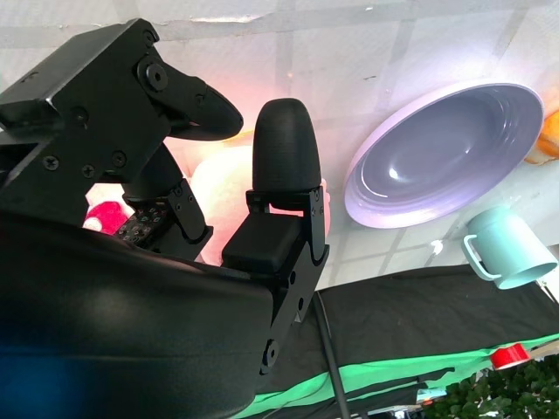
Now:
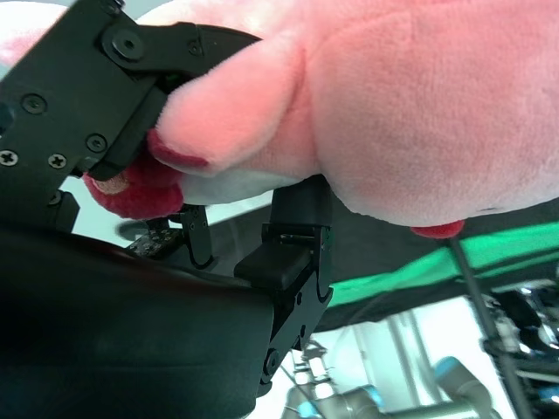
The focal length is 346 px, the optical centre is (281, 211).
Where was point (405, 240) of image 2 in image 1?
[296, 362]
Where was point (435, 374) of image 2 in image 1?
out of view
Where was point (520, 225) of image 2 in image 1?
[382, 358]
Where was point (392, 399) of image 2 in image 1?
out of view
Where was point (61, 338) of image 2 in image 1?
on the gripper
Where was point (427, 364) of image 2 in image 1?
out of view
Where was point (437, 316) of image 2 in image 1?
out of view
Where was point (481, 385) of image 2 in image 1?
out of view
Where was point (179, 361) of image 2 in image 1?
on the gripper
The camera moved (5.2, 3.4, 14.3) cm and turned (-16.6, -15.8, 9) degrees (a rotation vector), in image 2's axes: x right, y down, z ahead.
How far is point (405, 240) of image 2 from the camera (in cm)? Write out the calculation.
In image 1: (296, 362)
Lens distortion: small
Without the rotation = (296, 362) rotated by (16.6, 15.8, -9) degrees = (406, 247)
Disparity in y = 247 - 240 = 7 px, too small to triangulate
Depth by eye ≈ 77.0 cm
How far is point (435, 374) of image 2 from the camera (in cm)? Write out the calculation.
In image 1: out of view, so can't triangulate
Depth by eye ≈ 92.3 cm
